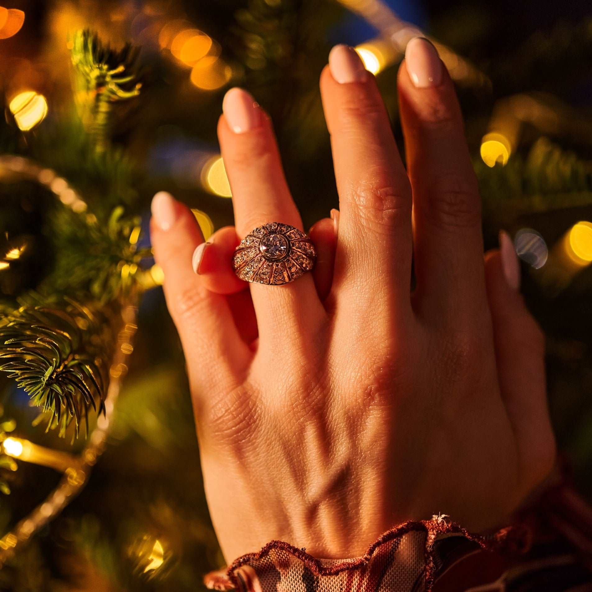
Prompt: Is the diamond cocktail ring's width under 1.5 in?
Response: Yes.

Prompt: Depth reading at the diamond cocktail ring? A rough figure will do.
Response: Roughly 6 in.

